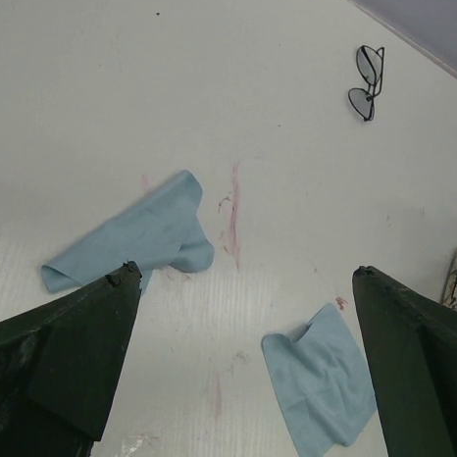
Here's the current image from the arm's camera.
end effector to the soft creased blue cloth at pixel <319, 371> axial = 6 centimetres.
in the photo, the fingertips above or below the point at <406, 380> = Above.
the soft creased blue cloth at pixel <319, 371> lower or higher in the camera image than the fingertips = Lower.
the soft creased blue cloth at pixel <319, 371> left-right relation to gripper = Right.
